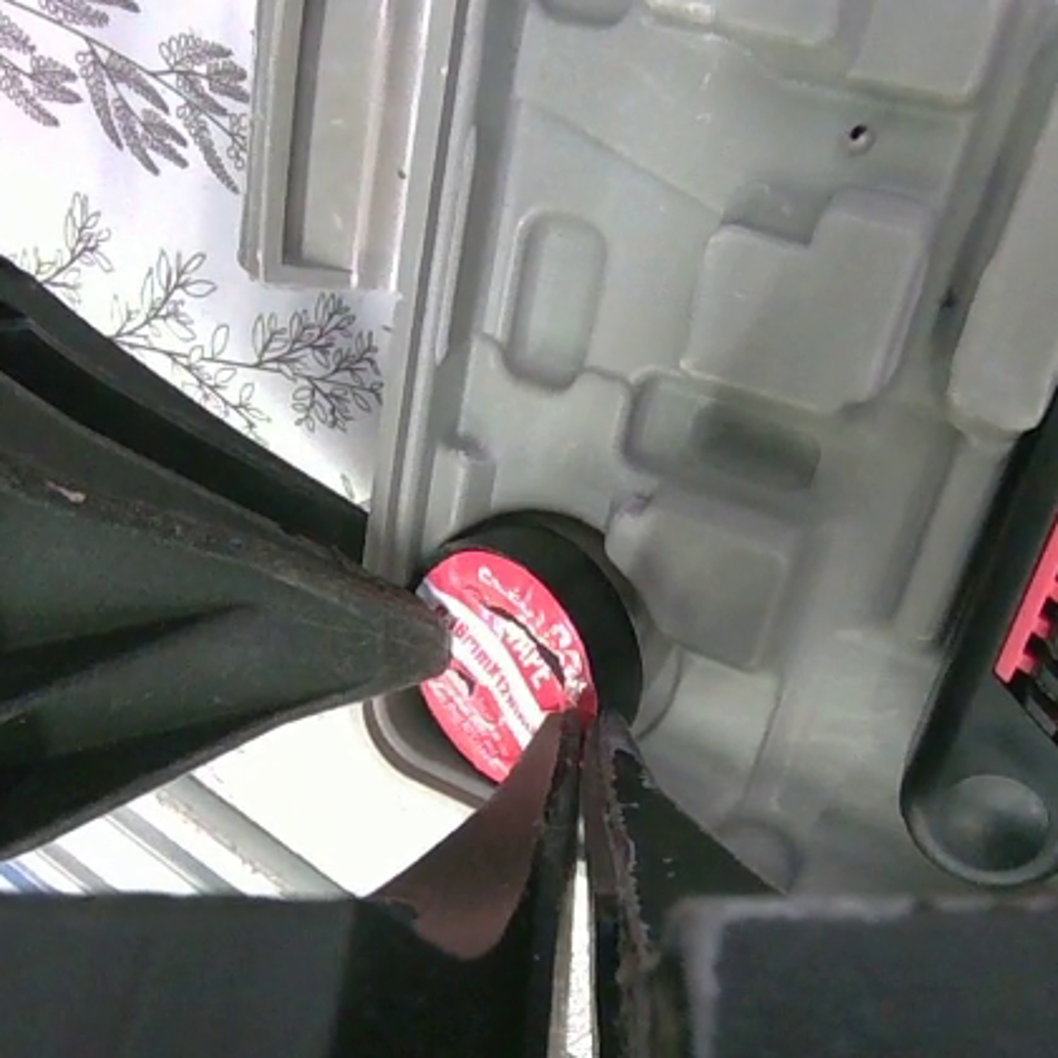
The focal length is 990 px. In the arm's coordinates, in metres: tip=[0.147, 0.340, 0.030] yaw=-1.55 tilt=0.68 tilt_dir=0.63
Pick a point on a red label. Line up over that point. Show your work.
Red label: at (520, 668)
Where the gripper would land: (610, 708)
Error right in the picture: about -0.010 m
Error up in the picture: about 0.010 m
Picture right, in the arm's axes = (cos(yaw), sin(yaw)) = (cos(-1.55), sin(-1.55)) = (0.021, -1.000)
Picture up, in the arm's axes = (-sin(yaw), cos(yaw)) = (1.000, 0.021)
Move = error right * picture right + error up * picture up = -0.010 * (0.021, -1.000) + 0.010 * (1.000, 0.021) = (0.010, 0.010) m
New position = tip + move = (0.147, 0.340) + (0.010, 0.010) = (0.157, 0.350) m
Length of the move = sqrt(0.010^2 + 0.010^2) = 0.014 m
Lined up already (within 0.02 m)? 0.014 < 0.02, so yes
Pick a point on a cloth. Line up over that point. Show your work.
Cloth: at (84, 119)
Where the gripper would land: (610, 708)
Error right in the picture: about -0.112 m
Error up in the picture: about 0.094 m
Picture right, in the arm's axes = (cos(yaw), sin(yaw)) = (cos(-1.55), sin(-1.55)) = (0.021, -1.000)
Picture up, in the arm's axes = (-sin(yaw), cos(yaw)) = (1.000, 0.021)
Move = error right * picture right + error up * picture up = -0.112 * (0.021, -1.000) + 0.094 * (1.000, 0.021) = (0.092, 0.114) m
New position = tip + move = (0.147, 0.340) + (0.092, 0.114) = (0.239, 0.454) m
Length of the move = sqrt(0.092^2 + 0.114^2) = 0.146 m
Lined up already (within 0.02 m)? 0.146 >= 0.02, so no
